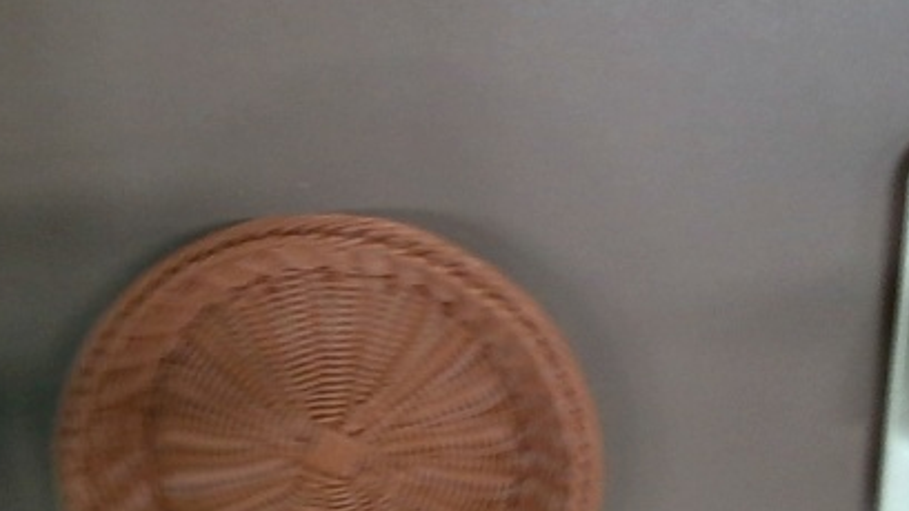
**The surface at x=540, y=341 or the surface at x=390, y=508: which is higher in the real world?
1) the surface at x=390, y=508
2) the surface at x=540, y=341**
2

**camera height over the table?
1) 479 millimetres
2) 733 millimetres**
1

